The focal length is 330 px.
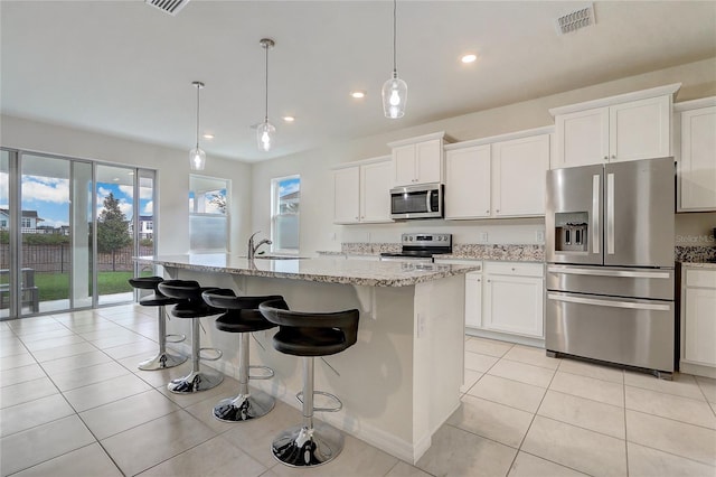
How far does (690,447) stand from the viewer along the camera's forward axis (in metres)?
1.82

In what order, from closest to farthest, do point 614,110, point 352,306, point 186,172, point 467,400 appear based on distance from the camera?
1. point 352,306
2. point 467,400
3. point 614,110
4. point 186,172

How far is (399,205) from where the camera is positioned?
4449mm

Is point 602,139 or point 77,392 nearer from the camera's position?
point 77,392

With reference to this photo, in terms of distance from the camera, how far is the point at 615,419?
209 cm

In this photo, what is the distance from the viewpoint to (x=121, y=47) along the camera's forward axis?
2799 millimetres

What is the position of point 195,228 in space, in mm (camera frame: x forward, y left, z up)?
(6398, 3127, 183)

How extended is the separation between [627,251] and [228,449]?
3.30 m

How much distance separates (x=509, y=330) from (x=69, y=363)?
4.24 m

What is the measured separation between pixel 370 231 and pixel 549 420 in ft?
11.7

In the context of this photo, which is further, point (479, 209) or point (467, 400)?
point (479, 209)

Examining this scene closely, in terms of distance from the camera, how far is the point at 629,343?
2807mm

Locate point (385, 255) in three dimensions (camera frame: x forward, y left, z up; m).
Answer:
(4.45, -0.37, -0.23)

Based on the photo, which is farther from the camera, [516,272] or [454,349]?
[516,272]

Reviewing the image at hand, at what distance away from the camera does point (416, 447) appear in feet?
5.59

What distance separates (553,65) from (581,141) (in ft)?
2.47

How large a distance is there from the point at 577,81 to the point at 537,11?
4.55ft

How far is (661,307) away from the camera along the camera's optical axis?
8.86 feet

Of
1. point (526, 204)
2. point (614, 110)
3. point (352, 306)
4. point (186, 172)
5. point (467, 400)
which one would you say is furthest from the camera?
point (186, 172)

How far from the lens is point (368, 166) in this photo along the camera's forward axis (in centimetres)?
493

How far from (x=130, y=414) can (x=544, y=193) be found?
3991mm

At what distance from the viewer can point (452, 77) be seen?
10.8 ft

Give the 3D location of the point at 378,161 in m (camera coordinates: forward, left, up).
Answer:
(4.81, -0.30, 1.11)
